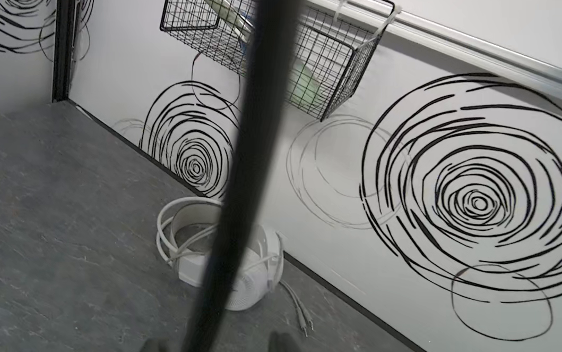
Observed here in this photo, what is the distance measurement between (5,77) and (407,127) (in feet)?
2.74

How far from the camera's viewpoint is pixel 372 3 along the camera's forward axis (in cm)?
50.5

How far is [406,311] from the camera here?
0.67 meters

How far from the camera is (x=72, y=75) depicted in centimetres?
84.1

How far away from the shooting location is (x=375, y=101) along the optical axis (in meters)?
0.59

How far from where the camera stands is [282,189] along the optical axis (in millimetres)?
704

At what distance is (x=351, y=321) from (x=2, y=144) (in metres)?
0.70

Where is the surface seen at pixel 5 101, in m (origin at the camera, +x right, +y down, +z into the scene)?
(-0.647, -0.161, 0.726)

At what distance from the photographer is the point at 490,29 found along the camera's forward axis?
0.50m

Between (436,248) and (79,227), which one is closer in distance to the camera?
(79,227)

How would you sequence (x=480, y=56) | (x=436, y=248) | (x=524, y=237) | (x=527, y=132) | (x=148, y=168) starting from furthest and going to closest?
1. (x=148, y=168)
2. (x=436, y=248)
3. (x=524, y=237)
4. (x=527, y=132)
5. (x=480, y=56)

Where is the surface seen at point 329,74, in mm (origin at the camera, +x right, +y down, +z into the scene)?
(71, -150, 568)

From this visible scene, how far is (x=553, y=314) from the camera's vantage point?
0.59 metres

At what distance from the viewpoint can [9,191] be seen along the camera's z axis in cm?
52.7

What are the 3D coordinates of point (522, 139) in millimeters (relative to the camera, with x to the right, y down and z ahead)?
(309, -49, 531)

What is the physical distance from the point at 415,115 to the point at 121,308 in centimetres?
49.8

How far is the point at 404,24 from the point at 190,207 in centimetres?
42.4

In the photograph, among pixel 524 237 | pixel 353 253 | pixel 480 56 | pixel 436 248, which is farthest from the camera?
pixel 353 253

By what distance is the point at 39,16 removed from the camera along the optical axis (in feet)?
2.33

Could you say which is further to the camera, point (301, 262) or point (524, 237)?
point (301, 262)

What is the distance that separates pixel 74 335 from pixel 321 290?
1.311ft

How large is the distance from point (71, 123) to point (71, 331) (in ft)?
1.61

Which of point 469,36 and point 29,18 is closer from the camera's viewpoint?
point 469,36
